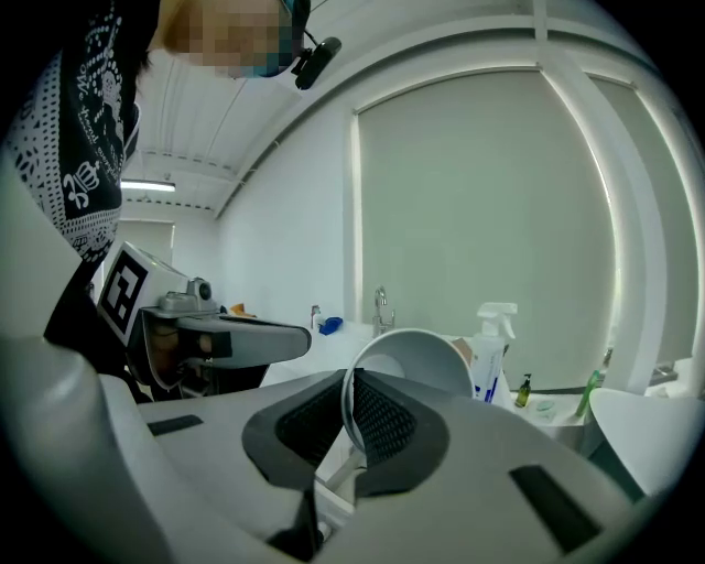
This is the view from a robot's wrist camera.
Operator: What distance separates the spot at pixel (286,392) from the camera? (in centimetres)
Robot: It's 7.0 centimetres away.
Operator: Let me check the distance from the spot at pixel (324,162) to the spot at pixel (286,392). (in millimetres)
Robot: Just about 1413 millimetres.
